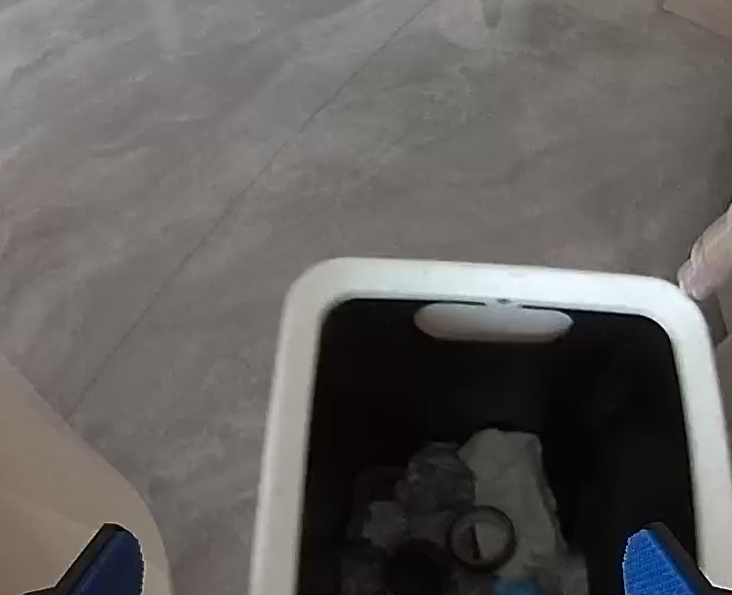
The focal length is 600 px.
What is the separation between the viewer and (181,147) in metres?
0.755

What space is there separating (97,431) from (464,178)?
497 millimetres

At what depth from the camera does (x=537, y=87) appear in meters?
0.795

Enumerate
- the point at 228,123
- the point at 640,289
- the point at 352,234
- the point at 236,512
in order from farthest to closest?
the point at 228,123 > the point at 352,234 > the point at 236,512 > the point at 640,289

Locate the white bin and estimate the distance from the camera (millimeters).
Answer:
(278,458), 235 millimeters

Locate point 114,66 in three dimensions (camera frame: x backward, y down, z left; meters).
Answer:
(-0.885, -0.395, 0.415)

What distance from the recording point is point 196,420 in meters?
0.549

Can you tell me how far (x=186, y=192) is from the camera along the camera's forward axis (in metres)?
0.709

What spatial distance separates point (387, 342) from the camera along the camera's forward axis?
12.66 inches

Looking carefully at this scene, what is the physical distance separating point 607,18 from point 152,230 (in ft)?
2.683

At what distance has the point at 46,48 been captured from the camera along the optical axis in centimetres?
95.3

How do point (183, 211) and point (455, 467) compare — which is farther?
point (183, 211)

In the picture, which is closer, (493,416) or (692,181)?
(493,416)

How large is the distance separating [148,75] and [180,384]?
1.804 ft

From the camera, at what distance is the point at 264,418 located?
1.800ft

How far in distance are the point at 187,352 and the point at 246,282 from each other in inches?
3.86

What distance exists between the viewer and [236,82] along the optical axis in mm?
823

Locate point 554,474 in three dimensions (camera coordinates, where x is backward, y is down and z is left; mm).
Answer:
(-426, 133, -145)
